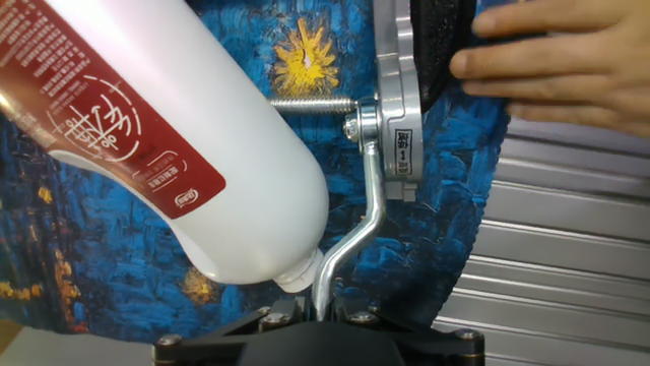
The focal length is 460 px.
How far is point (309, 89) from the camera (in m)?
0.33
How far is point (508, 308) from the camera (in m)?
0.42
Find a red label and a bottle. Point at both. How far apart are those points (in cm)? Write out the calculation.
Red label: at (71, 103), depth ≈ 21.6 cm
Bottle: at (129, 95), depth ≈ 21.5 cm
Gap across the image ≈ 2.8 cm
Depth gap = 21.6 - 21.5 = 0.1 cm
Total distance = sqrt(gap across the image^2 + depth gap^2) = sqrt(2.8^2 + 0.1^2) = 2.8 cm
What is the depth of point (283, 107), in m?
0.32
